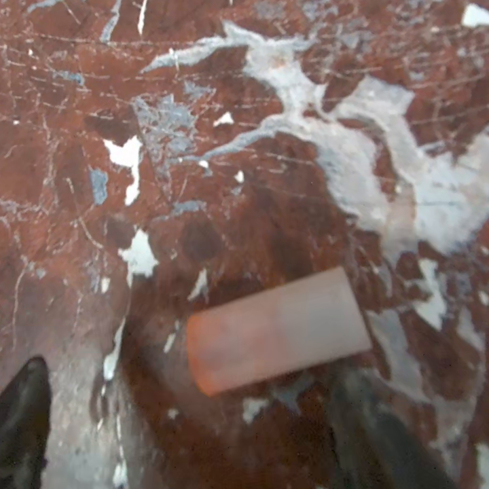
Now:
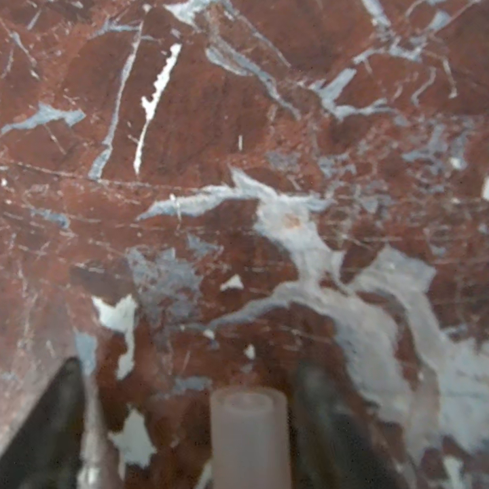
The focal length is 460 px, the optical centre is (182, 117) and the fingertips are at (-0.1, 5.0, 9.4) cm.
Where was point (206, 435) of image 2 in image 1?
[201, 248]
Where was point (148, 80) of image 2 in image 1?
out of view
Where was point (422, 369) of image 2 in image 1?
[399, 182]
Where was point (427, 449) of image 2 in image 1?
[403, 253]
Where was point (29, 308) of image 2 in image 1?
[52, 152]
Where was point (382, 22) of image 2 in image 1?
out of view
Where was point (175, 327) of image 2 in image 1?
[174, 159]
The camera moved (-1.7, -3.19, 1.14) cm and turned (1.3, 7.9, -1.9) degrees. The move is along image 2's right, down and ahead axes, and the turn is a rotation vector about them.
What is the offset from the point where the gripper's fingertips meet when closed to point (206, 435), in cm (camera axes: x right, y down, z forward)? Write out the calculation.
Match in image 1: (201, 248)
Lens distortion: small
With the camera's turn undone = (201, 248) rotated by (-1.3, -7.9, 1.9) degrees = (133, 259)
Disparity in y = 259 − 435 = -176 px
Pixels from centre = 259 − 117 = 142 px
Depth = (focal length × move down − pixels from centre × move ahead) / disparity = (460 × (-3.19) − 142 × 1.14) / (-176) = (-1467.4 − 161.88) / (-176) = -1629.28 / (-176) = 9.3 cm
Right of the camera ≈ 0.5 cm
Down from the camera ≈ 6.0 cm
From the fingertips = (right, down, depth) − fingertips = (0.5, 6.0, 9.3) − (-0.1, 5.0, 9.4) = (0.6, 1.0, -0.1) cm
Between the fingers? yes
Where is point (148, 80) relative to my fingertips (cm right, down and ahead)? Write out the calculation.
Match in image 1: out of view, so can't triangulate
Depth ≈ 11.6 cm
Right of the camera = (x − centre x) × depth / focal length = (148 − 182) × 11.6 / 460 = -0.9 cm
Down from the camera = (y − centre y) × depth / focal length = (80 − 117) × 11.6 / 460 = -0.9 cm
From the fingertips = (right, down, depth) − fingertips = (-0.9, -0.9, 11.6) − (-0.1, 5.0, 9.4) = (-0.8, -5.9, 2.2) cm
Between the fingers? no
